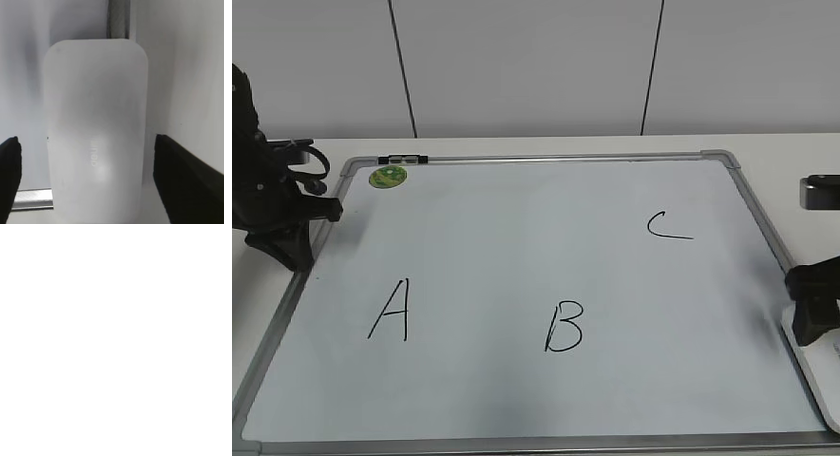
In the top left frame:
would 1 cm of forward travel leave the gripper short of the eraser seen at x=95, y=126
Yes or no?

yes

